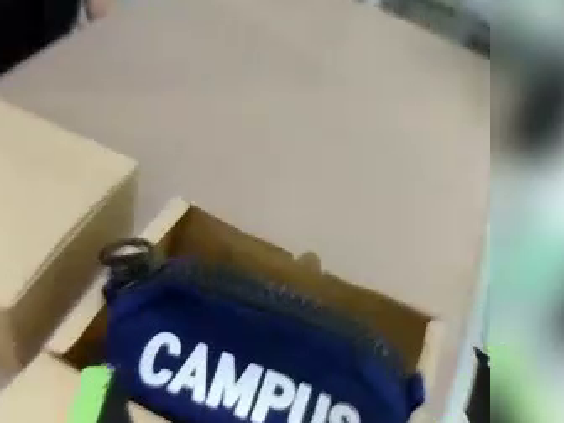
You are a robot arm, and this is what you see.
I'm trying to figure out if the spot at x=49, y=294 or the spot at x=402, y=380 is closer to the camera. Which? -> the spot at x=402, y=380
Which is closer to where the photo was taken from, the spot at x=383, y=51 or the spot at x=195, y=336? -> the spot at x=195, y=336
For this photo, is the spot at x=140, y=319 or the spot at x=224, y=15 closer to the camera? -> the spot at x=140, y=319
how far is it the spot at x=140, y=319 to the spot at x=224, y=15 -> ~64.6 cm
What's the z-distance of the spot at x=366, y=250 from the camera? -> ~62.4 cm
If you stretched a string from the spot at x=402, y=380 straight to the spot at x=195, y=336, how long would it be? -> ~13.6 cm
